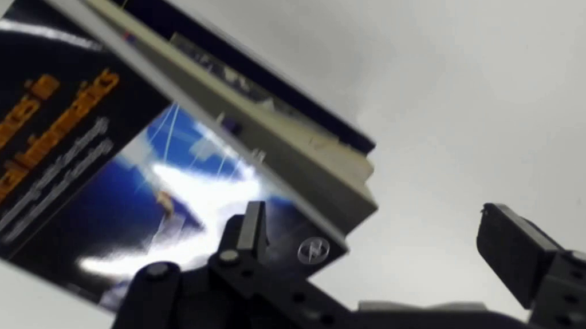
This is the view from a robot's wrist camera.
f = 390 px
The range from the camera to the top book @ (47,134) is 16.9 cm.
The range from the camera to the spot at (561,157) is 40.9 cm.
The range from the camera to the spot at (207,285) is 10.9 cm.
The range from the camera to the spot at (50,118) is 16.6 cm.
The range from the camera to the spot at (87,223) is 19.2 cm.
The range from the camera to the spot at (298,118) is 28.6 cm.
